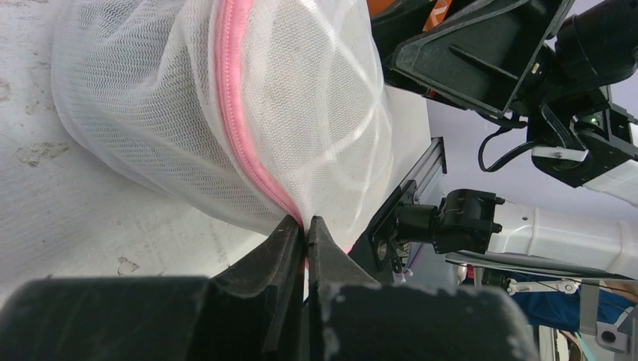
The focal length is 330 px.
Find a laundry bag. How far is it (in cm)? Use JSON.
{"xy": [220, 93], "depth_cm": 9.6}
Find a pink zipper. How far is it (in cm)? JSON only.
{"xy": [240, 135], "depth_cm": 10.2}
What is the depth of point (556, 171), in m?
0.302
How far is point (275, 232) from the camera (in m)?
0.118
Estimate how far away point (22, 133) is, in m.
0.160
